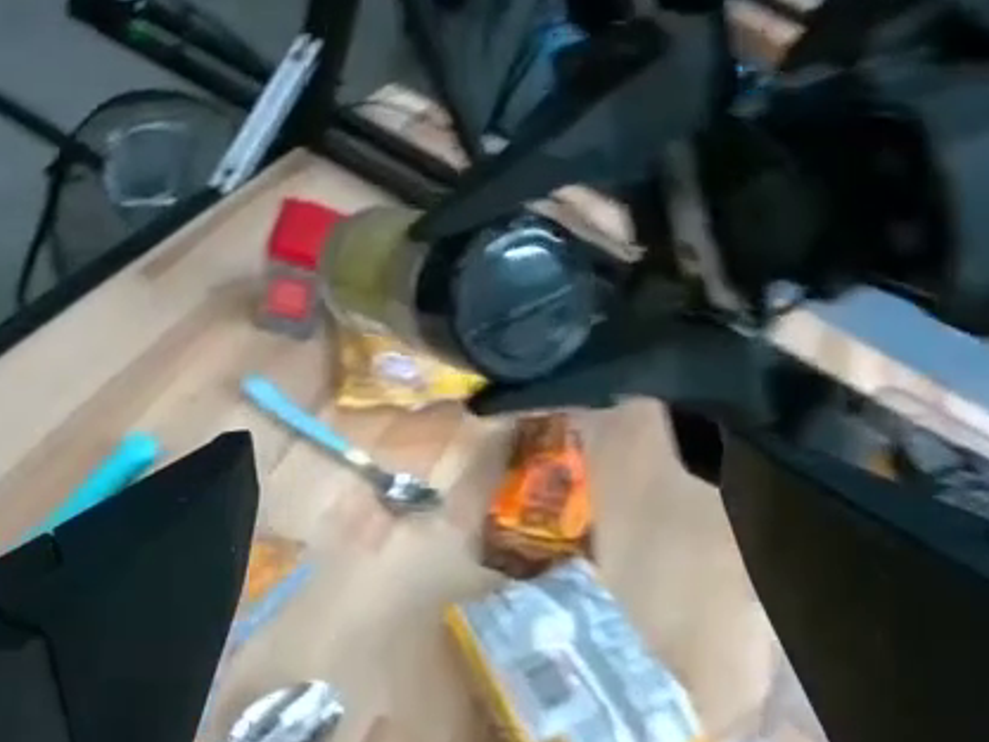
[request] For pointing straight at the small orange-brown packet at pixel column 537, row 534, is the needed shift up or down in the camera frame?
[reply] Down
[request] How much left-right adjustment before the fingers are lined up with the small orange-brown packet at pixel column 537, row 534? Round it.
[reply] Right by 6 centimeters
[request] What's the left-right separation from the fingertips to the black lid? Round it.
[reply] Right by 1 centimeter
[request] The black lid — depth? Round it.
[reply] ~19 centimeters
